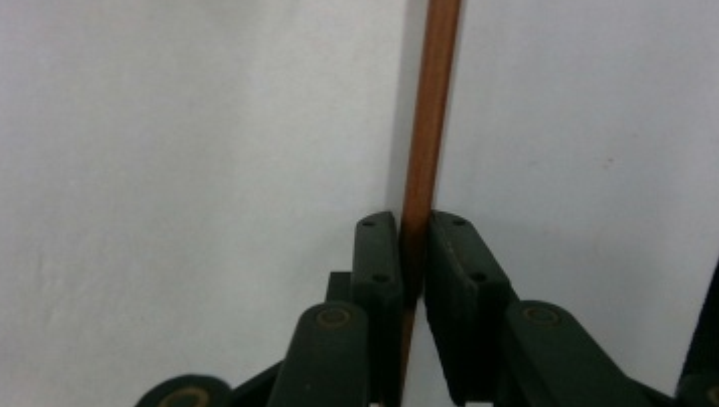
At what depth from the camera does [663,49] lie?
10.2 centimetres

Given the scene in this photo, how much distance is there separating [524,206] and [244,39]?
7.8 centimetres

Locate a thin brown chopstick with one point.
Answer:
(429,136)

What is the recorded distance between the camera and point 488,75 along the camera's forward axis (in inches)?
4.07

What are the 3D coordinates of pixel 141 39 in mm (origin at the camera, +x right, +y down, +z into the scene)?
(-51, -38, 104)

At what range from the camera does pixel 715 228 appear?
0.107m

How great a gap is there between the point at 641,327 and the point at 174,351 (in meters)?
0.122

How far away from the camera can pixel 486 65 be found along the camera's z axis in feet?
0.339

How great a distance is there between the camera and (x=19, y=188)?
11.0 centimetres

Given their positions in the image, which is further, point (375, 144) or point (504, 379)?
point (375, 144)

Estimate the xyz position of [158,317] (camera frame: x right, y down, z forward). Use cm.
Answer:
(-5.2, 2.9, 11.3)

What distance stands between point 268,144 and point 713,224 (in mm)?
113

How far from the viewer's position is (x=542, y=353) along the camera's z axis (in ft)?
0.194

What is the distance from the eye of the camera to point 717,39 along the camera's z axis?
101 mm

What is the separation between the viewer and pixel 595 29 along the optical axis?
0.101 meters

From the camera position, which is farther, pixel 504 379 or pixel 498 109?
pixel 498 109

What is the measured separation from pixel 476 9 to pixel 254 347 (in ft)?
0.326

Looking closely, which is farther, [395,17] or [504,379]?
[395,17]
